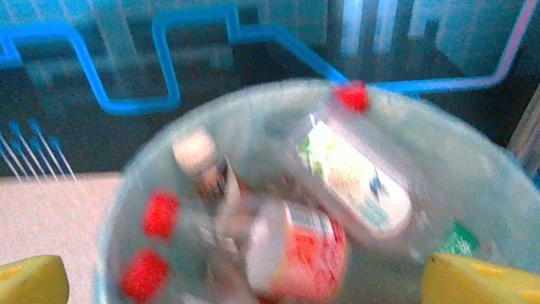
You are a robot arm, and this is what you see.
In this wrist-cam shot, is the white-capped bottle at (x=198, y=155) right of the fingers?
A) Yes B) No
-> B
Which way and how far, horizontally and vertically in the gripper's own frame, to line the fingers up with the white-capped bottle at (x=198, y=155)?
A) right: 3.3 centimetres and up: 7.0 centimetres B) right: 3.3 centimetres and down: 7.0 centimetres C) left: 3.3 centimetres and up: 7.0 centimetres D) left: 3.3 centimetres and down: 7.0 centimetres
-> D
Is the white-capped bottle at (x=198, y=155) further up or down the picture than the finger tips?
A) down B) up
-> B
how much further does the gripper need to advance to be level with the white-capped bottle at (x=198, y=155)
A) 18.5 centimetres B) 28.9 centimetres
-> A
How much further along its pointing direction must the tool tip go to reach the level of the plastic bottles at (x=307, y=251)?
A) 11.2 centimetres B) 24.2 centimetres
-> A
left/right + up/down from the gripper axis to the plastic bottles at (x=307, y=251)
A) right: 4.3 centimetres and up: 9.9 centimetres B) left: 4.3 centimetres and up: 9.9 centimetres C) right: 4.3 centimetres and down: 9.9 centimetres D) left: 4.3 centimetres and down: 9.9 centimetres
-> C
